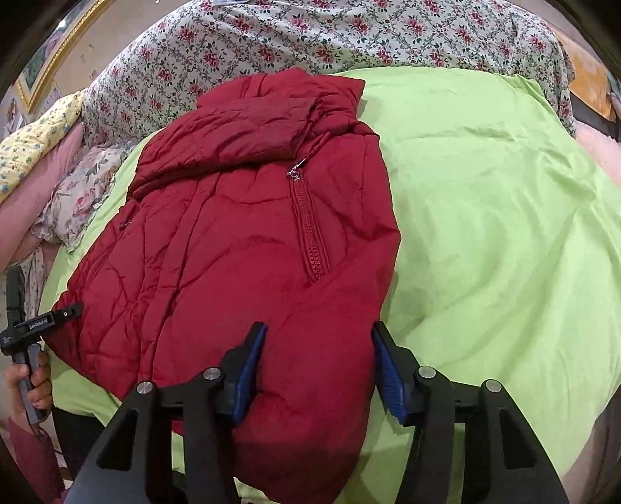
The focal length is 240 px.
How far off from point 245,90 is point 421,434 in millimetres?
595

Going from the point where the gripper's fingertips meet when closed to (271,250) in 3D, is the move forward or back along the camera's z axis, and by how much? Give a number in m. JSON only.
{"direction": "forward", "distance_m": 0.056}

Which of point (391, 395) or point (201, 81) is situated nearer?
point (391, 395)

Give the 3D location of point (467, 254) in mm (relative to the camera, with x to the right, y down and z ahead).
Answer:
(118, -8, 157)

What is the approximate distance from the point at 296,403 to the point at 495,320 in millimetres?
128

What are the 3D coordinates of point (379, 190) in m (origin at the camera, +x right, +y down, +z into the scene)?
(0.047, -0.054, 0.163)

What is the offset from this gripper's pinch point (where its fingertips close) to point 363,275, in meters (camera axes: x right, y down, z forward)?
(0.026, -0.031, 0.002)

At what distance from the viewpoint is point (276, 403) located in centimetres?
7.9

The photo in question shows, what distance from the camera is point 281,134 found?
0.861 feet

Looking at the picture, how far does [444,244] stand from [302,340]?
138 mm

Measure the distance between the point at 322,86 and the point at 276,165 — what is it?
0.551 ft

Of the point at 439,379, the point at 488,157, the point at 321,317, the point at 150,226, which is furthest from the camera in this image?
the point at 150,226

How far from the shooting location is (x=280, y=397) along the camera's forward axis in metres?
0.082

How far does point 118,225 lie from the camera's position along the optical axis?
31.3 centimetres

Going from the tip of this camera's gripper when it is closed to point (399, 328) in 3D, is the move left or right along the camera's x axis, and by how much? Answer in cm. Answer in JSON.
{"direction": "right", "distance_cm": 5.4}

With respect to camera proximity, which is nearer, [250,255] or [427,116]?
[250,255]

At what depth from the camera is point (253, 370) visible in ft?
0.282

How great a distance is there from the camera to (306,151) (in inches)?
10.19

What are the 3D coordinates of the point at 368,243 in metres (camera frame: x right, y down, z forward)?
(0.034, -0.014, 0.148)

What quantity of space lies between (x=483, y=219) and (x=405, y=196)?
79 millimetres

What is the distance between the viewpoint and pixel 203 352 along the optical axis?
5.98 inches

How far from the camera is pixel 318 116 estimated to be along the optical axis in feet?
0.909

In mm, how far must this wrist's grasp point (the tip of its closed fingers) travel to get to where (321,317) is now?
22

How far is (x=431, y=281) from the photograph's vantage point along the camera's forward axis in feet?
0.511

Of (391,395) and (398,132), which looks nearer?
(391,395)

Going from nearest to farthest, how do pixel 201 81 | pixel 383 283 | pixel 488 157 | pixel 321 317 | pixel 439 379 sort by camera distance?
pixel 439 379
pixel 321 317
pixel 383 283
pixel 488 157
pixel 201 81

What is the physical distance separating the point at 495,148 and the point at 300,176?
0.875ft
